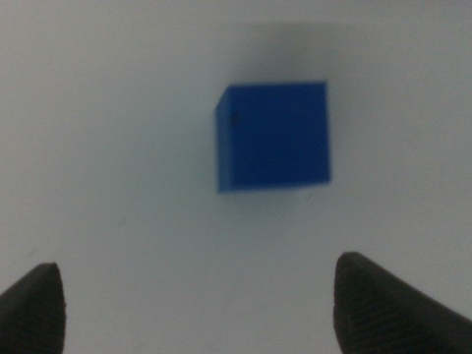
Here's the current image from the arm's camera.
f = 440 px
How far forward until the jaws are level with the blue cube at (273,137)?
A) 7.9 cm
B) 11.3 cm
B) 11.3 cm

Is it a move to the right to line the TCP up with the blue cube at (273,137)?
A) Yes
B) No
A) Yes

